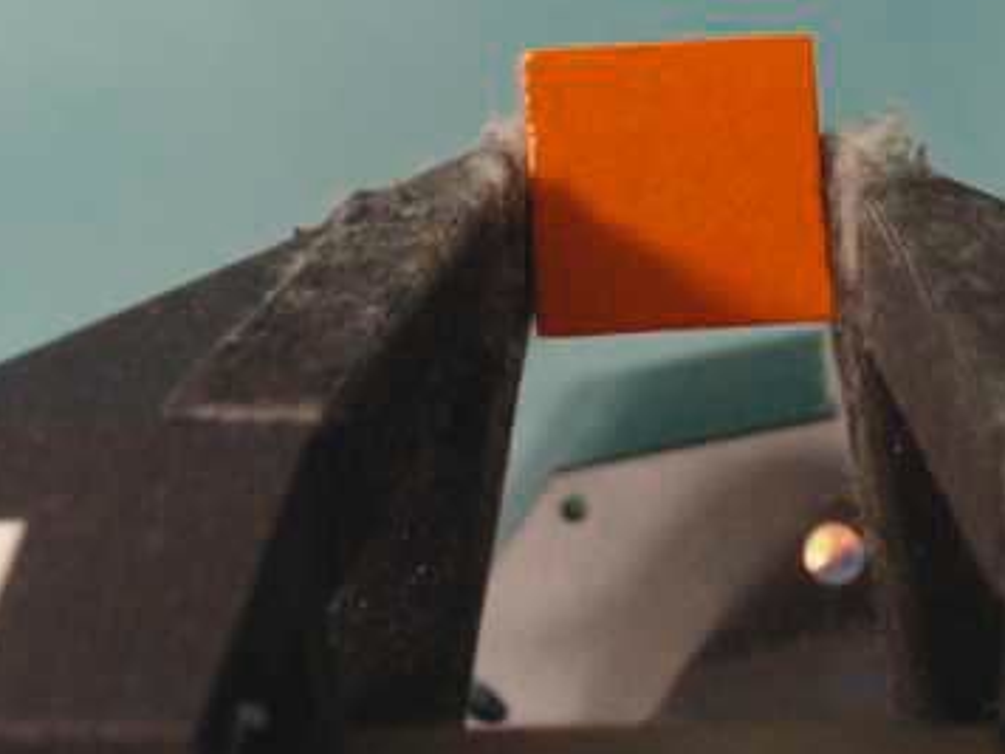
**With the gripper opened to 1 cm, will the block at (678, 193) fit between the fingers? Yes or no?**
No.

